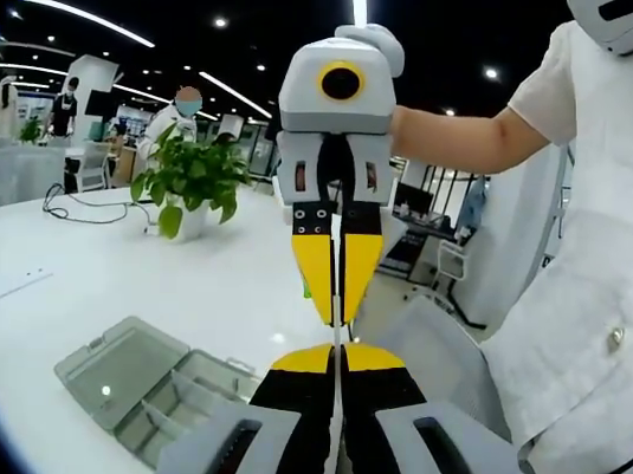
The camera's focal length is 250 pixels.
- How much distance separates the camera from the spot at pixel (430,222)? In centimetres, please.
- The spot at pixel (430,222) sits about 299.5 centimetres away.
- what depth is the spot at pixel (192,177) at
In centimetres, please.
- The camera is 57.0 centimetres from the spot at pixel (192,177).
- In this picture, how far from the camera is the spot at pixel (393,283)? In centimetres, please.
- Somewhere near 275.2 centimetres.
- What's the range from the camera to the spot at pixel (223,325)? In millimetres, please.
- I'd say 371 millimetres.
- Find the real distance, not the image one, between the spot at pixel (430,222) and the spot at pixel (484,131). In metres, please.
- It comes to 3.015 metres.
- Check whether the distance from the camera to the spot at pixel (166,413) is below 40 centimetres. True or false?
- true
